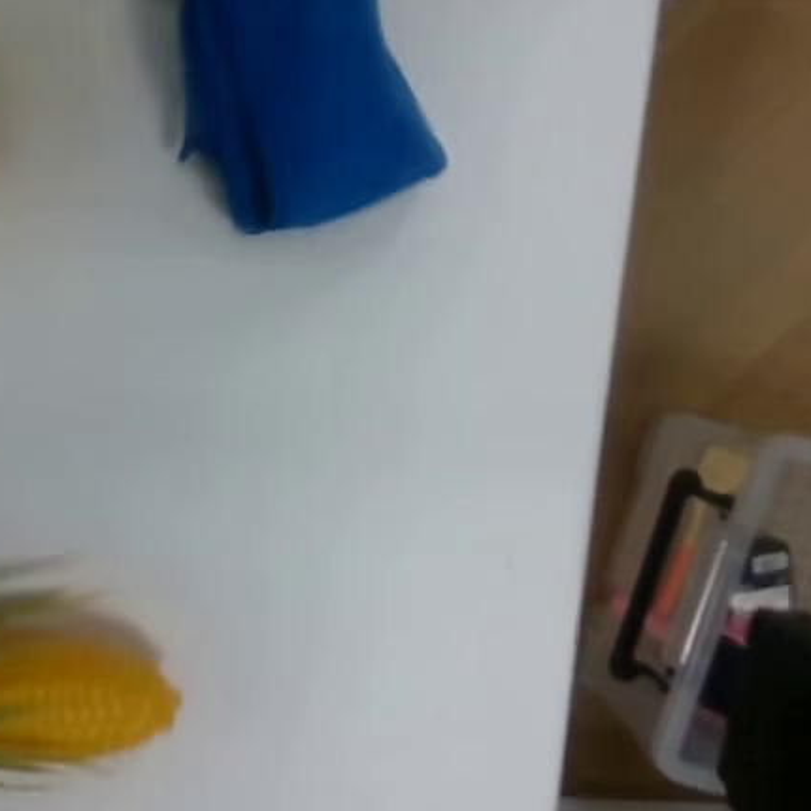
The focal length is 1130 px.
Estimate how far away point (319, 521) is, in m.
0.37
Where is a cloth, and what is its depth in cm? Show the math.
Position in the image: (306, 115)
Edges: (187, 94), (396, 67)
Size in the image = sqrt((396 - 187)**2 + (94 - 67)**2) = 211 px
Physical size ~ 5.7 cm
Distance = focal length * physical size / size in the image = 1130 * 5.7 / 211 = 30.5 cm
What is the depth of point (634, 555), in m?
1.15
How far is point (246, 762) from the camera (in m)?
0.37
